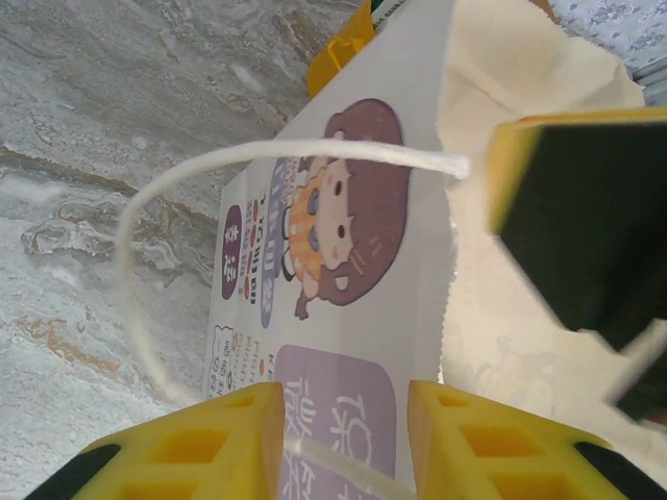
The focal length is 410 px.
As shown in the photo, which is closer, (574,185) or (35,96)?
(574,185)

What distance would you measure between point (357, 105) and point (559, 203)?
80 mm

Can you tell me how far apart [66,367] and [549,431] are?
0.317m

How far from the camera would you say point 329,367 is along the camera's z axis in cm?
14.4

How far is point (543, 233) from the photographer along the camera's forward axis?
11.3 cm

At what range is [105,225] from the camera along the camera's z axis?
305 mm

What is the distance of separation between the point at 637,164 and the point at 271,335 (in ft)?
0.523

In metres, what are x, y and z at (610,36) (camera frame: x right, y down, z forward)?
(0.459, -0.361, 0.683)

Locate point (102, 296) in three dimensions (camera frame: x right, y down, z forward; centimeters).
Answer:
(-17.4, 3.4, 29.9)

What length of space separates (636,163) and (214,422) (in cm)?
10.2

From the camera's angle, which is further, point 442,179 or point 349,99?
point 349,99

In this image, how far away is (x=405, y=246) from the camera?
117 mm

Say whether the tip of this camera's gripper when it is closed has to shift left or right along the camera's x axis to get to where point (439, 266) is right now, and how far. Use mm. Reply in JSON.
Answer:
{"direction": "right", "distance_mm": 24}

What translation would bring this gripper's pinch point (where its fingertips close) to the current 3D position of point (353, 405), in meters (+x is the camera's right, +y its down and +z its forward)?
(0.003, 0.014, 0.035)

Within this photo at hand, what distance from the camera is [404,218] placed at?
0.118 meters

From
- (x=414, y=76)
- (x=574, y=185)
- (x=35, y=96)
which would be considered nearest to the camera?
(x=574, y=185)

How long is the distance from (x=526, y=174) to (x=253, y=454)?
0.097 meters

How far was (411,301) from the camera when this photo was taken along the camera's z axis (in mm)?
111

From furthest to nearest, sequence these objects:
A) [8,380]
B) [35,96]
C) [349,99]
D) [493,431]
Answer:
[35,96] > [8,380] > [349,99] > [493,431]

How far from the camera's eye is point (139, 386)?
303mm

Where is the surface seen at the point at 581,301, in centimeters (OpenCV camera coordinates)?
(6.5, 1.4, 10.9)

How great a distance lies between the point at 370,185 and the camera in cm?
13.4

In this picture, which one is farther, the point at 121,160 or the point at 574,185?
the point at 121,160

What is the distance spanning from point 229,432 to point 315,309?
9.2cm

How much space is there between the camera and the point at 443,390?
0.274 ft

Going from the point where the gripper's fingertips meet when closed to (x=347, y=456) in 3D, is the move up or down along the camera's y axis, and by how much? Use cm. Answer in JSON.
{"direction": "down", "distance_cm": 2.9}

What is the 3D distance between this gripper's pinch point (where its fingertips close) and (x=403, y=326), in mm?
29
